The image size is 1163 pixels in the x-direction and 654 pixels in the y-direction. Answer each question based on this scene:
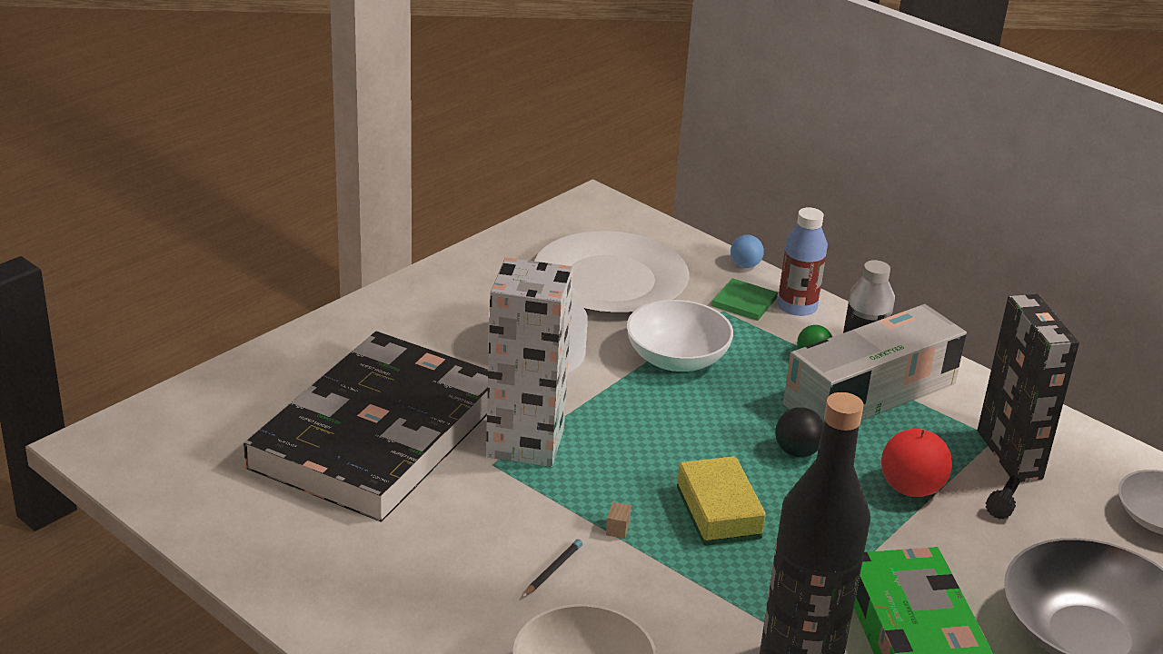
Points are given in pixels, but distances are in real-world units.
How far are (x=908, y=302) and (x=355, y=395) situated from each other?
853 millimetres

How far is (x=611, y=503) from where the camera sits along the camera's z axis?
5.429 feet

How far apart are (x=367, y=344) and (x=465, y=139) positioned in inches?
93.48

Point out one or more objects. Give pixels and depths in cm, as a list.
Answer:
- tile (744,299): 202.3 cm
- sponge (720,500): 165.0 cm

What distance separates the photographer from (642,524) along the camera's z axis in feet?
5.461

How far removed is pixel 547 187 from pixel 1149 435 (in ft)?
6.981

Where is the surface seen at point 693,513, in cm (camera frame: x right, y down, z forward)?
(11.4, 19.0, 166.4)

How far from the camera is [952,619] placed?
4.960 feet

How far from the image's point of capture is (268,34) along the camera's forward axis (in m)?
4.658

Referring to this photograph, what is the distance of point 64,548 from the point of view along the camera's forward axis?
2.802 m

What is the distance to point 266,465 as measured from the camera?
169.2 centimetres

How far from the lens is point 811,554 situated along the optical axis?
138.6cm

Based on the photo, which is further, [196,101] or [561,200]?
[196,101]

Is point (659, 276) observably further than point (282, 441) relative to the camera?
Yes

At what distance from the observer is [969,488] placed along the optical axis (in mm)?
1744

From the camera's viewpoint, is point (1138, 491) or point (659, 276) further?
point (659, 276)

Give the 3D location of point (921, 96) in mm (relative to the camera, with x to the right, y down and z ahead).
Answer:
(439, -297, 2107)

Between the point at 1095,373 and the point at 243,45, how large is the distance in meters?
3.084
